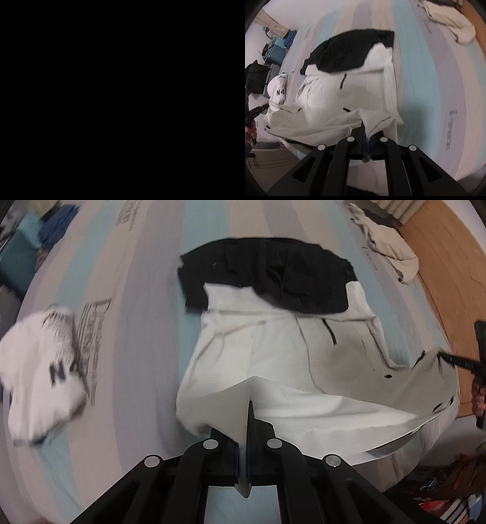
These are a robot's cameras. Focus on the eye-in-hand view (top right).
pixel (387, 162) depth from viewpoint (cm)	5.5
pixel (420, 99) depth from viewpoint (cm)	25.6
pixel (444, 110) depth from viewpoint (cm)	21.9
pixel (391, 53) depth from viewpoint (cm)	31.7
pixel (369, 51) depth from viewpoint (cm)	35.1
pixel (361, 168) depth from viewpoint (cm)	27.1
